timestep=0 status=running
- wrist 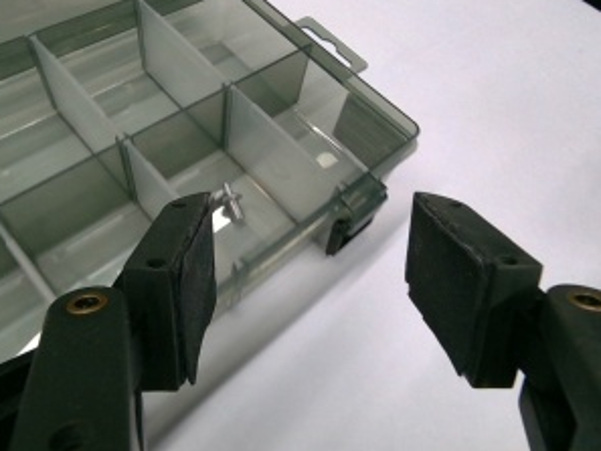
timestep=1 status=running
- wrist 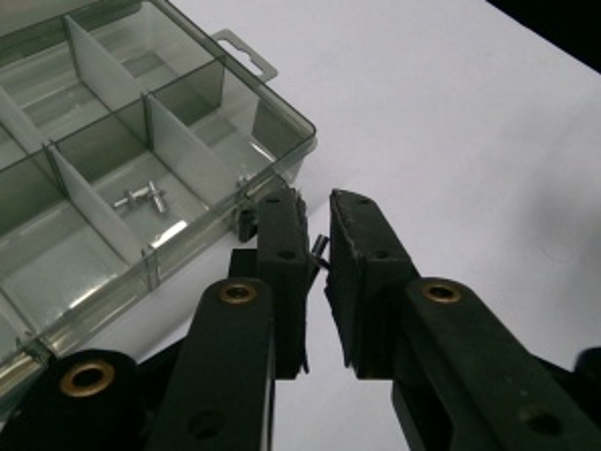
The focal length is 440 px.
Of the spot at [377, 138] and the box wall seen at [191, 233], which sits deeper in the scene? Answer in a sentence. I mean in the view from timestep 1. Looking at the spot at [377, 138] and the box wall seen at [191, 233], the one further back is the spot at [377, 138].
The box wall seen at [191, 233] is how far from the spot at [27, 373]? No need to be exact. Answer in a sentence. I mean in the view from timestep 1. distance from the spot at [27, 373] to the box wall seen at [191, 233] is roughly 0.07m
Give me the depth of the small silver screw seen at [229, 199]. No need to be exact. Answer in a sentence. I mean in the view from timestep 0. The photo places the small silver screw seen at [229, 199] at a depth of 0.19m.
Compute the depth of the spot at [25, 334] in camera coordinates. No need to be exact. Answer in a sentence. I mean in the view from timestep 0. The estimated depth of the spot at [25, 334] from the camera is 0.15m.
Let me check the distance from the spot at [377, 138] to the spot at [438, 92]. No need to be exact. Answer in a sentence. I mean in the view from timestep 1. As the crow flies, the spot at [377, 138] to the spot at [438, 92] is 0.07m.
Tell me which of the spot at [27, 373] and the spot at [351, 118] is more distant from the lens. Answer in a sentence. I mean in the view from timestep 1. When the spot at [27, 373] and the spot at [351, 118] are compared by camera distance, the farther is the spot at [351, 118].
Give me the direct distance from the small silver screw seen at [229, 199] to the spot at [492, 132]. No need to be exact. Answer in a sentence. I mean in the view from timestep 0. Measured point to point, the small silver screw seen at [229, 199] and the spot at [492, 132] are 0.16m apart.
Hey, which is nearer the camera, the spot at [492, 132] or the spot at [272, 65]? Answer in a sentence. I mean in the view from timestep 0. Of the spot at [492, 132] and the spot at [272, 65], nearest the camera position is the spot at [272, 65].
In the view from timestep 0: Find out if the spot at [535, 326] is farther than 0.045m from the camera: Yes.
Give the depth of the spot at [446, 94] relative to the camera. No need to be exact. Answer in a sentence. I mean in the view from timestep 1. The distance between the lens and the spot at [446, 94] is 0.31m.
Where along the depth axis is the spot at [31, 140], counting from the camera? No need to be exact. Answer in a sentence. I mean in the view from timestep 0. Measured from the camera, the spot at [31, 140] is 0.19m away.
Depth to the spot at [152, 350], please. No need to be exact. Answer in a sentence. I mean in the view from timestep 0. Measured from the camera, the spot at [152, 350] is 0.07m away.
